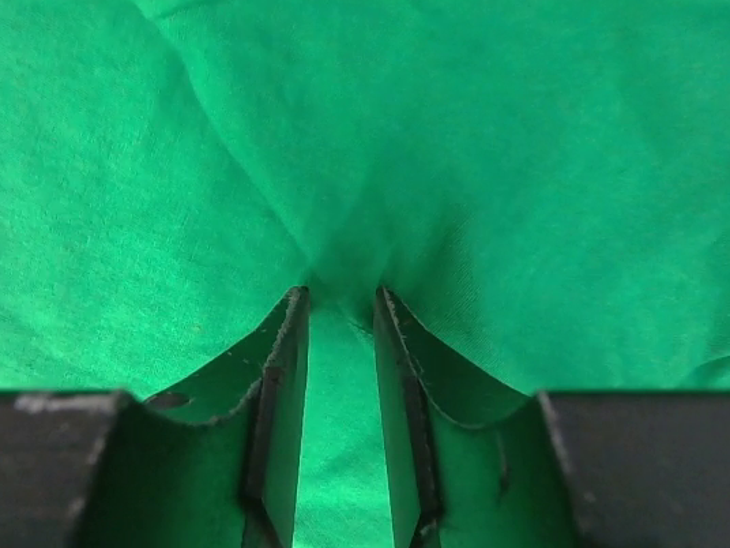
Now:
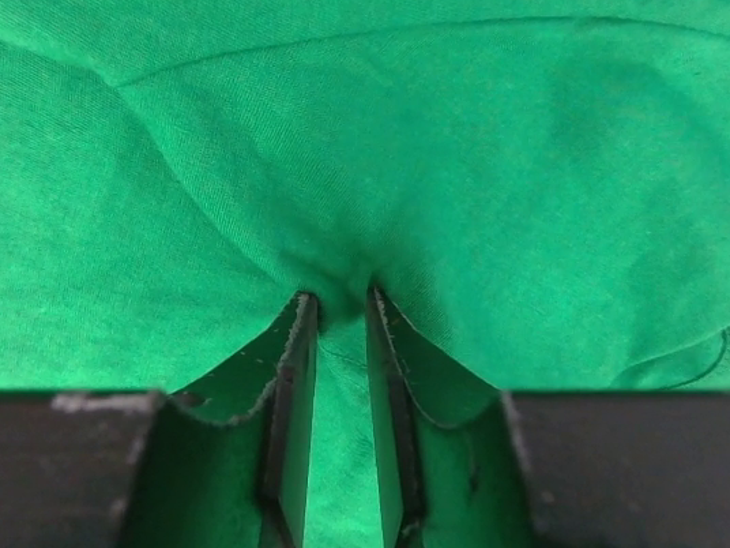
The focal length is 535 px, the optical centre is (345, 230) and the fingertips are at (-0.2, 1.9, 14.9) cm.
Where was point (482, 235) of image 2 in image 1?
[533, 196]
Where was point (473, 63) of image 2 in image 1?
[525, 2]
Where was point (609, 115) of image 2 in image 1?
[687, 64]
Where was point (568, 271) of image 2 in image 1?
[634, 244]
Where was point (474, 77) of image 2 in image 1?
[527, 18]
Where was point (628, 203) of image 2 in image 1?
[709, 168]
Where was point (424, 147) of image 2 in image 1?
[467, 98]
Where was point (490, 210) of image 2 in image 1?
[543, 169]
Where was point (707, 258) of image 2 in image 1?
out of view
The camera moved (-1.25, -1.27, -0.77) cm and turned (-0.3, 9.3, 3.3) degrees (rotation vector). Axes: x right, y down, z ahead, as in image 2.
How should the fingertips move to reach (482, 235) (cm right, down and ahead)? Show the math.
In image 1: (533, 196)
Lens distortion: small
Without the rotation = (533, 196) rotated by (0.3, -9.3, -3.3) degrees = (438, 187)
Parallax in y = 187 - 235 = -48 px
Pixels from centre = 187 - 230 = -43 px
Depth = (focal length · move down - pixels from centre · move ahead) / parallax = (535 · (-1.27) - (-43) · (-0.77)) / (-48) = (-679.45 - 33.11) / (-48) = -712.56 / (-48) = 14.8 cm
Right of the camera = (x - centre x) · depth / focal length = (482 - 345) · 14.8 / 535 = 3.8 cm
Down from the camera = (y - centre y) · depth / focal length = (235 - 230) · 14.8 / 535 = 0.1 cm
Offset = (right, down, depth) - fingertips = (3.8, 0.1, 14.8) - (-0.2, 1.9, 14.9) = (4.0, -1.8, -0.1) cm
If I closed now, would that point be between the fingertips? maybe
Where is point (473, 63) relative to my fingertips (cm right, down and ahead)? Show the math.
In image 1: (525, 2)
Lens distortion: small
Without the rotation = (525, 2) rotated by (0.3, -9.3, -3.3) degrees = (420, 0)
Parallax in y = 0 - 63 = -63 px
Pixels from centre = 0 - 230 = -230 px
Depth = (focal length · move down - pixels from centre · move ahead) / parallax = (535 · (-1.27) - (-230) · (-0.77)) / (-63) = (-679.45 - 177.1) / (-63) = -856.55 / (-63) = 13.6 cm
Right of the camera = (x - centre x) · depth / focal length = (473 - 345) · 13.6 / 535 = 3.3 cm
Down from the camera = (y - centre y) · depth / focal length = (63 - 230) · 13.6 / 535 = -4.2 cm
Offset = (right, down, depth) - fingertips = (3.3, -4.2, 13.6) - (-0.2, 1.9, 14.9) = (3.5, -6.1, -1.3) cm
If I closed now, would that point be between the fingertips? no
